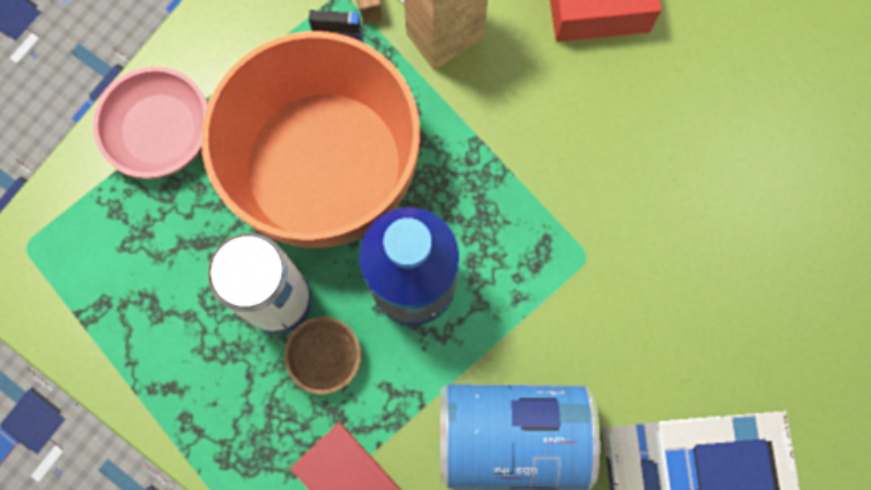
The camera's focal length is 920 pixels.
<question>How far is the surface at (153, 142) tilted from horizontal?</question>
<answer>about 0 deg</answer>
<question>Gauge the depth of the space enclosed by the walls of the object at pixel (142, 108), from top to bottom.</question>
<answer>about 2.0cm</answer>
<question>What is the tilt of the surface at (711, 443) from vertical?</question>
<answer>about 90 deg</answer>
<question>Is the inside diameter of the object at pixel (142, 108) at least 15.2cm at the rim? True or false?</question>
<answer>false</answer>
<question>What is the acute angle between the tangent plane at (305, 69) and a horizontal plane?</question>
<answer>about 79 deg</answer>
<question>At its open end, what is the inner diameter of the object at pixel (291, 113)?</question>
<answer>about 15.2cm</answer>
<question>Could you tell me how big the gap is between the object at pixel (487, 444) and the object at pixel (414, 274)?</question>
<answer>about 5.2cm</answer>
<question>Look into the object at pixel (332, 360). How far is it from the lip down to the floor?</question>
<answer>about 1.7cm</answer>
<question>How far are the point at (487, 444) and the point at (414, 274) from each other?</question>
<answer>about 13.3cm</answer>
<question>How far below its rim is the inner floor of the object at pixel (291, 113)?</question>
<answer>about 8.2cm</answer>
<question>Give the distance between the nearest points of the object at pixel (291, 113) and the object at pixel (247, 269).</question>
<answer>about 1.0cm</answer>
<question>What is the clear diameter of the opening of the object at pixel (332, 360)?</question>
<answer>about 5.3cm</answer>
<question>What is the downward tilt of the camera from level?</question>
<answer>about 78 deg</answer>
